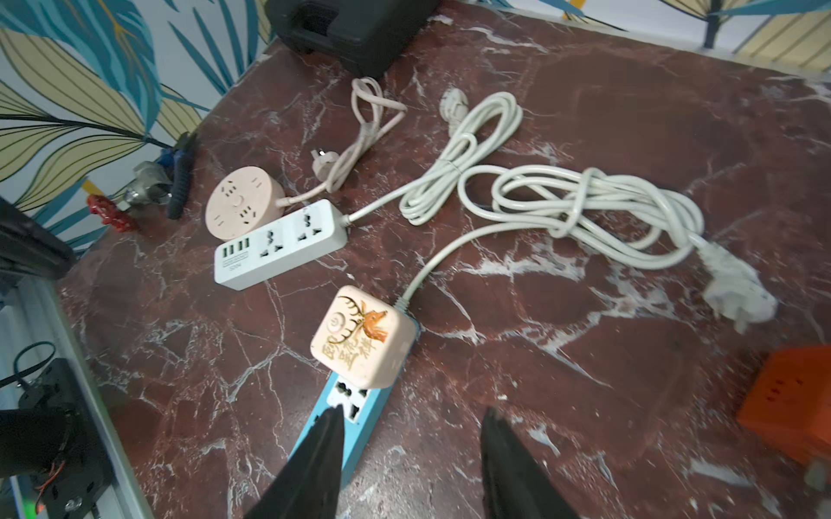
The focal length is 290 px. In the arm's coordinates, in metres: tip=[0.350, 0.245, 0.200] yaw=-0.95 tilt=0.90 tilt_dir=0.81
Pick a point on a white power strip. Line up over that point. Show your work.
White power strip: at (307, 235)
Going straight down, the gripper lands at: (455, 404)
Offset right in the image ≈ -0.155 m
Offset up in the image ≈ 0.159 m
Image right, in the arm's axes = (cos(yaw), sin(yaw)) = (cos(-0.95), sin(-0.95)) = (0.582, -0.813)
Image up, in the arm's axes = (-sin(yaw), cos(yaw)) = (0.813, 0.582)
Move = offset right * image right + offset up * image up = -0.155 * (0.582, -0.813) + 0.159 * (0.813, 0.582) = (0.039, 0.219) m
Target = tip + move = (0.350, 0.245) + (0.039, 0.219) = (0.389, 0.464) m
Length of the move = sqrt(0.039^2 + 0.219^2) = 0.222 m
Lined up already (within 0.02 m)? 0.222 >= 0.02, so no
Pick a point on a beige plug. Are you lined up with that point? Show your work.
Beige plug: at (365, 336)
Going straight down, the gripper lands at: (455, 404)
Offset right in the image ≈ -0.056 m
Offset up in the image ≈ 0.042 m
Image right, in the arm's axes = (cos(yaw), sin(yaw)) = (cos(-0.95), sin(-0.95)) = (0.582, -0.813)
Image up, in the arm's axes = (-sin(yaw), cos(yaw)) = (0.813, 0.582)
Move = offset right * image right + offset up * image up = -0.056 * (0.582, -0.813) + 0.042 * (0.813, 0.582) = (0.002, 0.070) m
Target = tip + move = (0.350, 0.245) + (0.002, 0.070) = (0.352, 0.315) m
Length of the move = sqrt(0.002^2 + 0.070^2) = 0.070 m
Lined up (within 0.02 m)? 0.070 >= 0.02, so no
